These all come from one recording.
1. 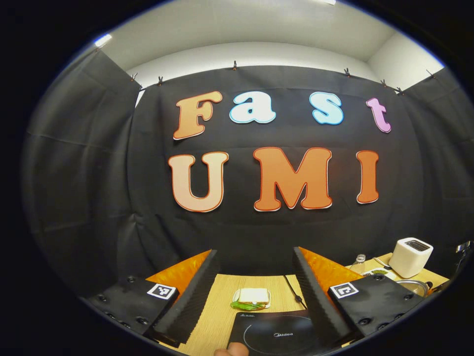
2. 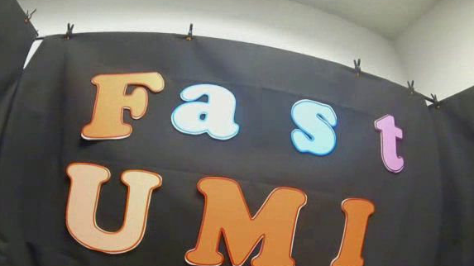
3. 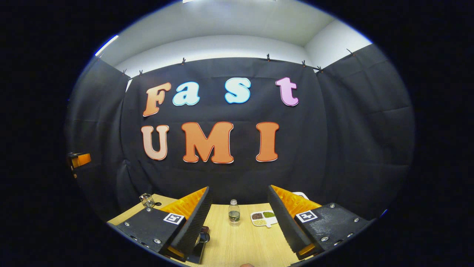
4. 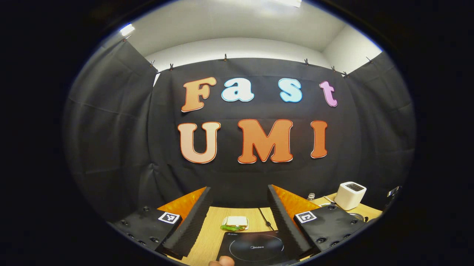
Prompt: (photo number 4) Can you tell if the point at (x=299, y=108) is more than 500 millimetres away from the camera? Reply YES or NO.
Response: YES.

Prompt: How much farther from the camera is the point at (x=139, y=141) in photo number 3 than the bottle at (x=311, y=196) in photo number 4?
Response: 316 millimetres.

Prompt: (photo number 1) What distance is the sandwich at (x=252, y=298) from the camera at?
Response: Approximately 414 millimetres.

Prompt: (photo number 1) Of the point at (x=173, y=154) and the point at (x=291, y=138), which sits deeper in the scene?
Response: The point at (x=173, y=154).

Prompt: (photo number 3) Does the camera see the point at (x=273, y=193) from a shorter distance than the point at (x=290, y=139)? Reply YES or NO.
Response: YES.

